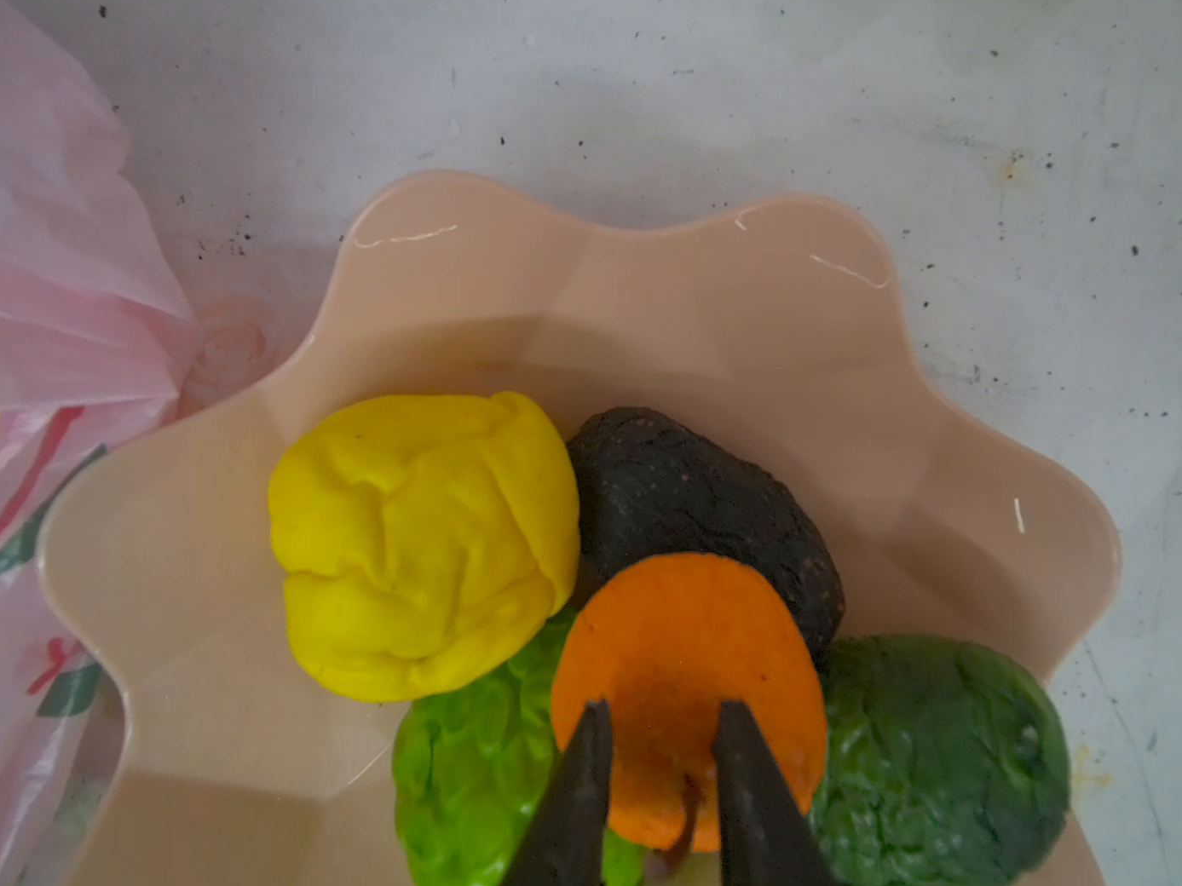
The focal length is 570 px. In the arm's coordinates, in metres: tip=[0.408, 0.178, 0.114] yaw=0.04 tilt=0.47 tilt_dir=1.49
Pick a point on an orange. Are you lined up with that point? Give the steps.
Orange: pixel (686, 627)
Spot straight below the gripper: (657, 734)
Offset right in the image ≈ 0.007 m
Offset up in the image ≈ 0.013 m
Image right, in the arm's axes = (cos(yaw), sin(yaw)) = (cos(0.04), sin(0.04)) = (0.999, 0.040)
Image up, in the arm's axes = (-sin(yaw), cos(yaw)) = (-0.040, 0.999)
Move = offset right × image right + offset up × image up = 0.007 × (0.999, 0.040) + 0.013 × (-0.040, 0.999) = (0.006, 0.013) m
Target = tip + move = (0.408, 0.178) + (0.006, 0.013) = (0.414, 0.191) m
Distance to move = √(0.006² + 0.013²) = 0.014 m
Lined up (within 0.02 m)? 0.014 < 0.02, so yes
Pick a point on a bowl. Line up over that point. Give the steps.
Bowl: pixel (703, 329)
Spot straight below the gripper: (657, 734)
Offset right in the image ≈ 0.018 m
Offset up in the image ≈ 0.071 m
Image right, in the arm's axes = (cos(yaw), sin(yaw)) = (cos(0.04), sin(0.04)) = (0.999, 0.040)
Image up, in the arm's axes = (-sin(yaw), cos(yaw)) = (-0.040, 0.999)
Move = offset right × image right + offset up × image up = 0.018 × (0.999, 0.040) + 0.071 × (-0.040, 0.999) = (0.015, 0.072) m
Target = tip + move = (0.408, 0.178) + (0.015, 0.072) = (0.423, 0.250) m
Distance to move = √(0.015² + 0.072²) = 0.074 m
Lined up to begin with (within 0.02 m)? 0.074 ≥ 0.02, so no
